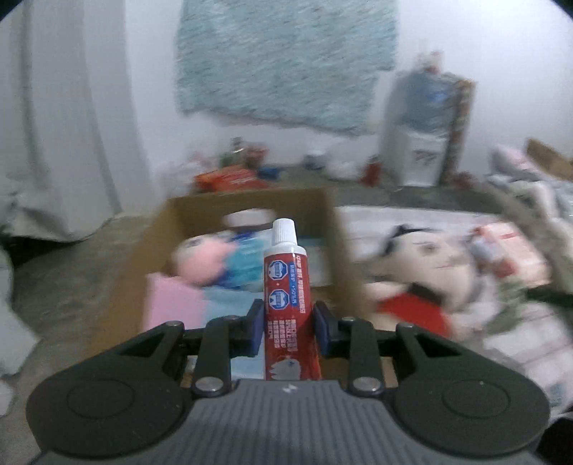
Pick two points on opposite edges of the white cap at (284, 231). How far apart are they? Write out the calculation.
Actual span ~ 1.4 cm
Edge pixels: (272, 231), (295, 231)
Span in pixels = 295 - 272 = 23 px
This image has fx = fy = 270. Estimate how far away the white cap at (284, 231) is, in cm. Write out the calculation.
Distance from the camera = focal length * actual span / span in pixels = 270 * 1.4 / 23 = 16.4 cm
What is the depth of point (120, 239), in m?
1.109
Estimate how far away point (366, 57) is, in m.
1.262
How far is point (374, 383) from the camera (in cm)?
5.7
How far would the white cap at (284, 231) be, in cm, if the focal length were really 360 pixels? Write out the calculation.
Distance from the camera = focal length * actual span / span in pixels = 360 * 1.4 / 23 = 21.9 cm
